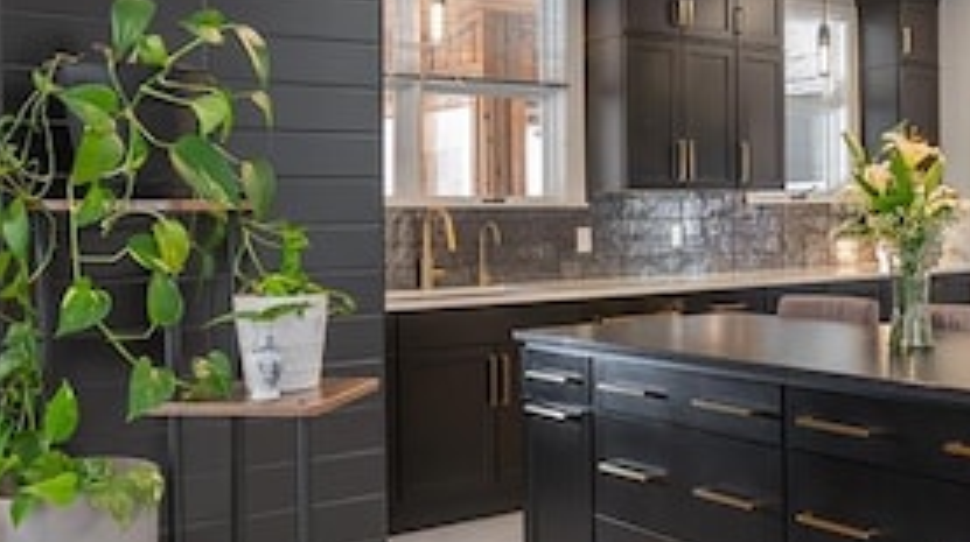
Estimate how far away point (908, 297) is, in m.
3.02
